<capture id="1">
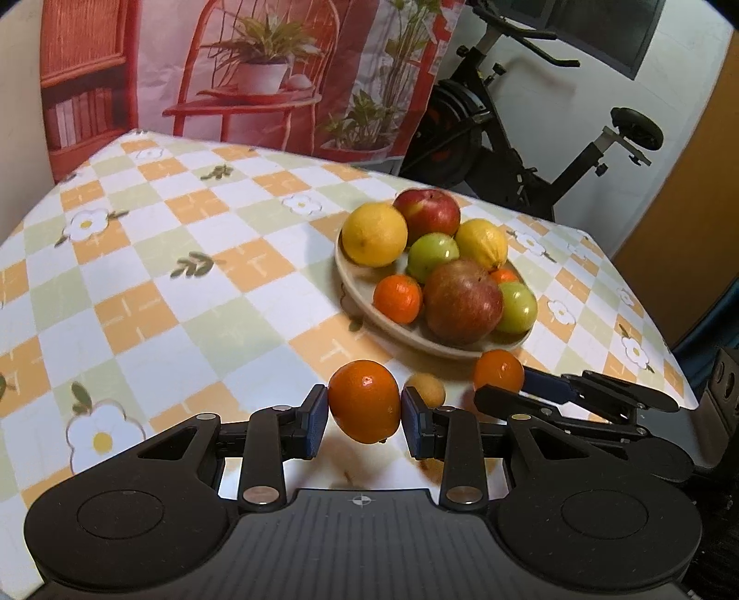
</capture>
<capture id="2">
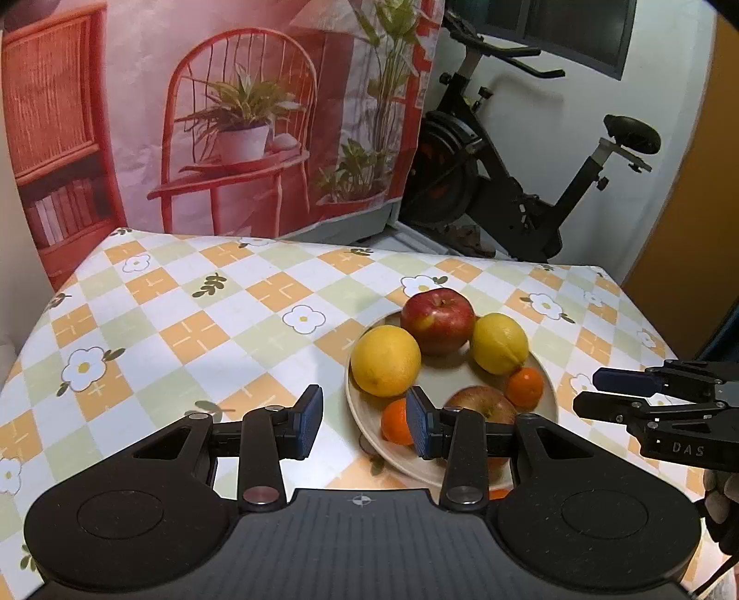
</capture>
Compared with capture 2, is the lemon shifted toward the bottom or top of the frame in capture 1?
top

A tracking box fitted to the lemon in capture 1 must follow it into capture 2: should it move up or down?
down

